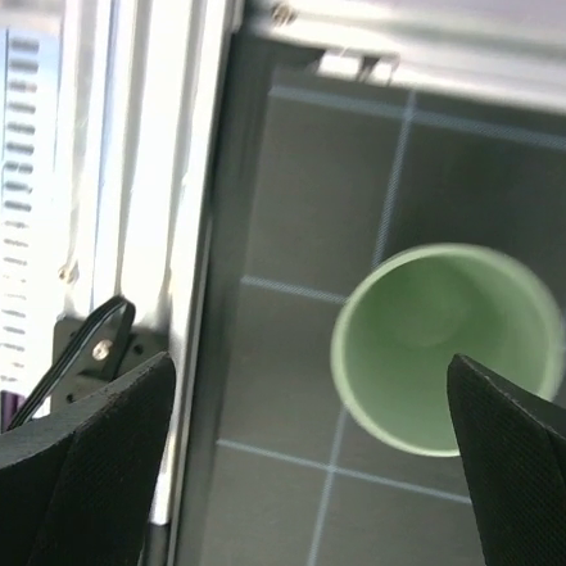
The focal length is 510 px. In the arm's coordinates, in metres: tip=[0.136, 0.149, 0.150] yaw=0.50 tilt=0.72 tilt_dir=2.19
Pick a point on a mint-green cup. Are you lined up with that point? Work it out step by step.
Mint-green cup: pixel (438, 302)
Spot straight below the gripper: (336, 302)
Error right in the image ≈ 0.057 m
Error up in the image ≈ 0.001 m
Image right, in the arm's axes = (cos(yaw), sin(yaw)) = (cos(0.50), sin(0.50)) = (0.878, 0.479)
Image up, in the arm's axes = (-sin(yaw), cos(yaw)) = (-0.479, 0.878)
Move = error right · image right + error up · image up = 0.057 · (0.878, 0.479) + 0.001 · (-0.479, 0.878) = (0.050, 0.028) m
New position = tip + move = (0.136, 0.149) + (0.050, 0.028) = (0.186, 0.177) m
Distance to move = √(0.050² + 0.028²) = 0.057 m
Lined up (within 0.02 m)? 0.057 ≥ 0.02, so no
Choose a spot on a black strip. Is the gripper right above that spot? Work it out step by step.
Black strip: pixel (256, 57)
Spot straight below the gripper: (336, 302)
Error right in the image ≈ -0.046 m
Error up in the image ≈ 0.135 m
Image right, in the arm's axes = (cos(yaw), sin(yaw)) = (cos(0.50), sin(0.50)) = (0.878, 0.479)
Image up, in the arm's axes = (-sin(yaw), cos(yaw)) = (-0.479, 0.878)
Move = error right · image right + error up · image up = -0.046 · (0.878, 0.479) + 0.135 · (-0.479, 0.878) = (-0.105, 0.096) m
New position = tip + move = (0.136, 0.149) + (-0.105, 0.096) = (0.031, 0.245) m
Distance to move = √((-0.105)² + 0.096²) = 0.142 m
Lined up (within 0.02 m)? 0.142 ≥ 0.02, so no
